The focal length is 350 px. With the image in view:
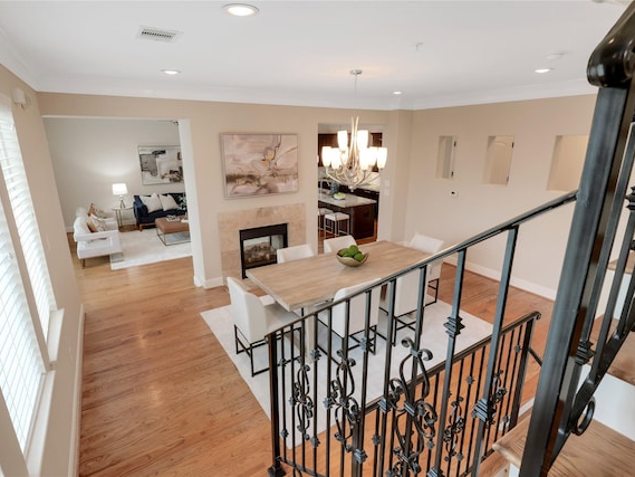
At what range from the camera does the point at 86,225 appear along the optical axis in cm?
618

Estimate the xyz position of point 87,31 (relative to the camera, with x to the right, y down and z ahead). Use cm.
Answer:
(-146, -131, 221)

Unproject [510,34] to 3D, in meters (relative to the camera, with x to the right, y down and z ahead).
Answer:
(1.28, -1.36, 2.31)

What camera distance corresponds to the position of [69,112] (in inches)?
153

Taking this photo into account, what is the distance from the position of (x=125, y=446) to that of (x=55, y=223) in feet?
7.69

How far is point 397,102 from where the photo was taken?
19.5 ft

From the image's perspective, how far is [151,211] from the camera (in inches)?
327

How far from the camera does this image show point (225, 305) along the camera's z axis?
4.62 metres

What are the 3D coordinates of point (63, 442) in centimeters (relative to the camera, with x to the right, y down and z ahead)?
(-155, 124, 211)

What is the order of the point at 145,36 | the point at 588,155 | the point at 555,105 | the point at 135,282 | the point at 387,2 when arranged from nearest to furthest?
the point at 588,155, the point at 387,2, the point at 145,36, the point at 555,105, the point at 135,282

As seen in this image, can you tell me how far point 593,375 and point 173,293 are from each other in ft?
16.3

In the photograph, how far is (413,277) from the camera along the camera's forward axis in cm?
347

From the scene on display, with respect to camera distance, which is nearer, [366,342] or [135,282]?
[366,342]

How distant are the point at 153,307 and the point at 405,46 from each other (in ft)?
13.7

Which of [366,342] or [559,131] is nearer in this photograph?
[366,342]

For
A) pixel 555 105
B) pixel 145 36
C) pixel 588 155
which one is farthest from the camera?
pixel 555 105

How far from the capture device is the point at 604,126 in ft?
1.90

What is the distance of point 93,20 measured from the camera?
200cm

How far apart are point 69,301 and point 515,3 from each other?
4.31 meters

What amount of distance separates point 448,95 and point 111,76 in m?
4.59

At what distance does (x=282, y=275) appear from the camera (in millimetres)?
3645

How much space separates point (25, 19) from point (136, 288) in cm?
389

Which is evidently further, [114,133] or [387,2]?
[114,133]
